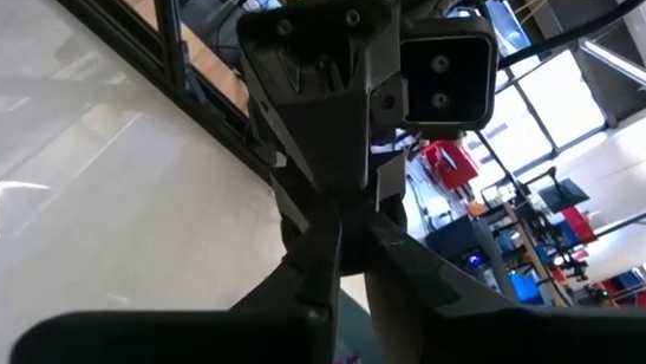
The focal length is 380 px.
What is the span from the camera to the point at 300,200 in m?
0.140

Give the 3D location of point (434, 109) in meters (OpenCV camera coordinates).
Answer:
(0.055, -0.036, 0.189)

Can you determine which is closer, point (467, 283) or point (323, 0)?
point (467, 283)

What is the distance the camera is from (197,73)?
0.523 metres

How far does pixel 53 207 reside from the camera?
294 millimetres

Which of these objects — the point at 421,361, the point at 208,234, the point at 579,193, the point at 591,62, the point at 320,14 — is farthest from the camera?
the point at 591,62

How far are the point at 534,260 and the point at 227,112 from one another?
3310 millimetres

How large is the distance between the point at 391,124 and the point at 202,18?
230.8cm

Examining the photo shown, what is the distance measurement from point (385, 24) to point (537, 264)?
355.2 centimetres

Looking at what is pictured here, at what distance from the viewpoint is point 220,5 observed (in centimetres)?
231.2

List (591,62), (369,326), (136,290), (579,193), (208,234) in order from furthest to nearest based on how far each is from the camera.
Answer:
(591,62) → (579,193) → (369,326) → (208,234) → (136,290)

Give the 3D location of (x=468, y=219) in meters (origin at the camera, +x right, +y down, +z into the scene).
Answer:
(1.320, 0.336, 3.503)

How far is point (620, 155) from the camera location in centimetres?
392.2

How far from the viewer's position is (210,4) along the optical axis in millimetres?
2277

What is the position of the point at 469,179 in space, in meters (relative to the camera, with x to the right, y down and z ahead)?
(1.684, -0.037, 4.418)

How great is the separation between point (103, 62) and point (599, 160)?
4.773 m

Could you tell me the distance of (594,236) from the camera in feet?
11.622

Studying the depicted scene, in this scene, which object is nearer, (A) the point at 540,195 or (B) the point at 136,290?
(B) the point at 136,290

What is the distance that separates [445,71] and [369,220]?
108 millimetres

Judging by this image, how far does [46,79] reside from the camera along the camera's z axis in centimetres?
34.8

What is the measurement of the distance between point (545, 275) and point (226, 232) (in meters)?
3.355

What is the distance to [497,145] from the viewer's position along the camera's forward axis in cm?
437.9

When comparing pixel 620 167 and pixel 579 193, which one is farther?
pixel 620 167
